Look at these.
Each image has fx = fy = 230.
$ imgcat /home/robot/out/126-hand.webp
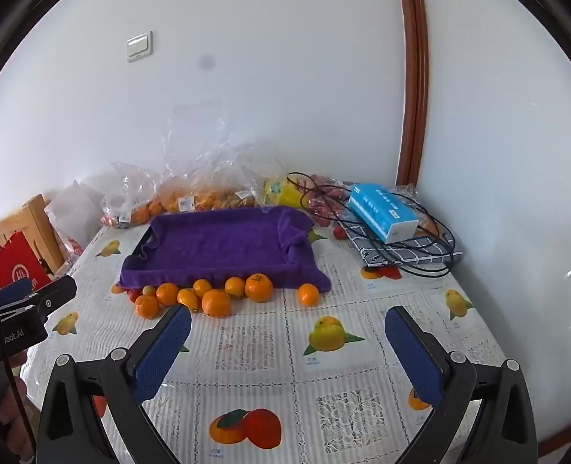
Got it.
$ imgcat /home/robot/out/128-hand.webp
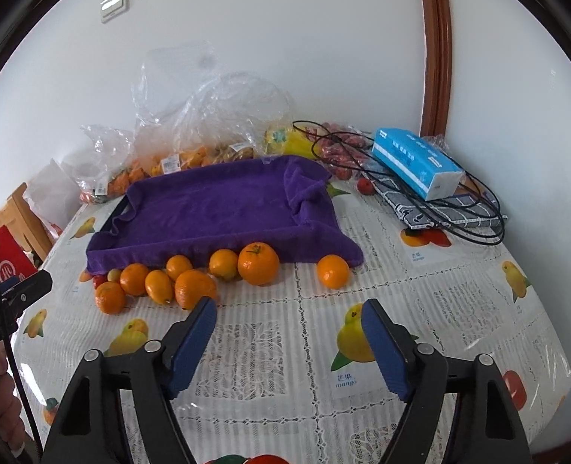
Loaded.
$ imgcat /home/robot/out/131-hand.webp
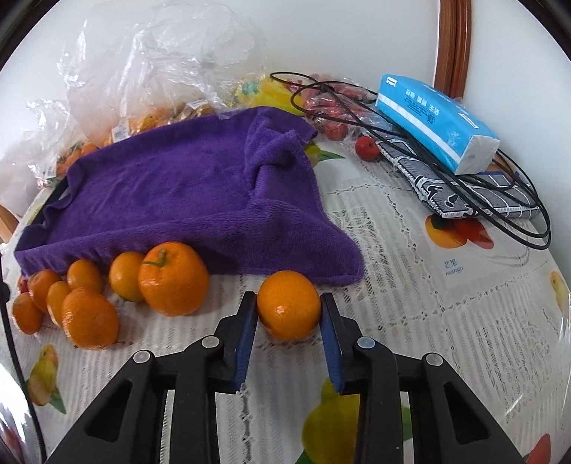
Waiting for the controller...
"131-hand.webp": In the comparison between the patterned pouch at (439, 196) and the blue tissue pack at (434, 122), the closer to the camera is the patterned pouch.
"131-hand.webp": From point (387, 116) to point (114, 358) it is 377 mm.
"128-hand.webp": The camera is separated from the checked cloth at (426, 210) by 283 mm.
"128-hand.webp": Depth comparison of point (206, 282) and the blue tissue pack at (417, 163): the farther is the blue tissue pack at (417, 163).
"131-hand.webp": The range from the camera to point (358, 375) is 64 mm.
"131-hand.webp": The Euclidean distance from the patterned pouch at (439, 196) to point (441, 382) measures 153 mm.
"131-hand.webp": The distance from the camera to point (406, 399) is 84 mm.
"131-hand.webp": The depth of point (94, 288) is 125 mm.
